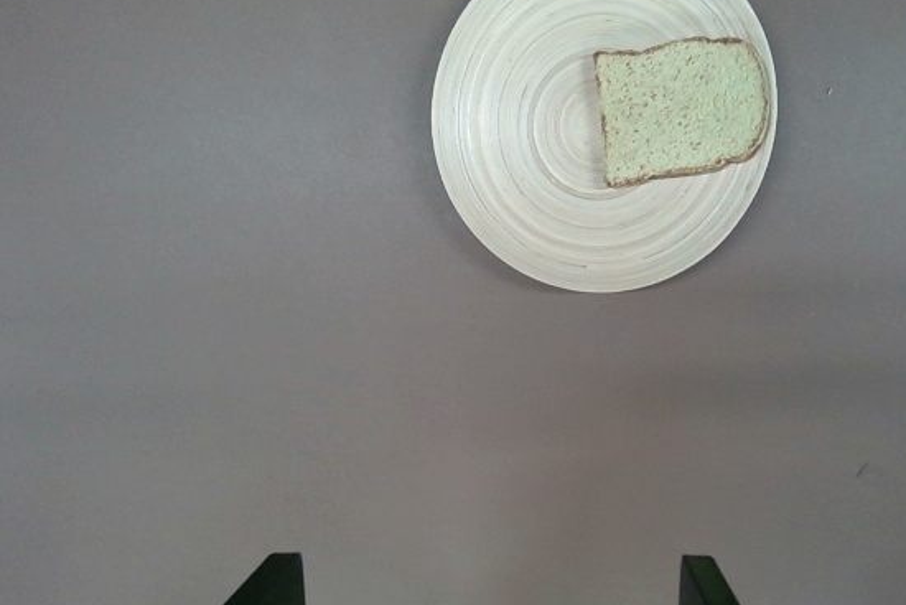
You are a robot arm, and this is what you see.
Q1. Would the slice be narrow enough to fit between fingers spread 0.2 m apart?
A1. yes

Q2. Keeping the slice where it is, which way must the plate at (518, 139) be moved to reach it, right or left?
A2. right

